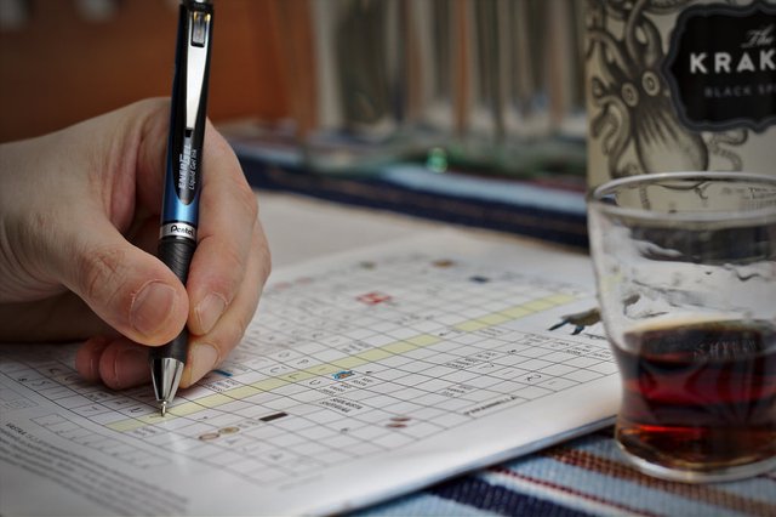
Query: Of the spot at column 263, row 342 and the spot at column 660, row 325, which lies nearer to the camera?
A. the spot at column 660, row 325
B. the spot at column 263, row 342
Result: A
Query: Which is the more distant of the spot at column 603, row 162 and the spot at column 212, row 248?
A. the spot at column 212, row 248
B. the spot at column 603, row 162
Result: B
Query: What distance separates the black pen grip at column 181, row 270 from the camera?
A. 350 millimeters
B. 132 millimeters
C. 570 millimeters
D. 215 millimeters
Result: C
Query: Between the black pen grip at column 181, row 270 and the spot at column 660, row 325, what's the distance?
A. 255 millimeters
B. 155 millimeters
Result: B
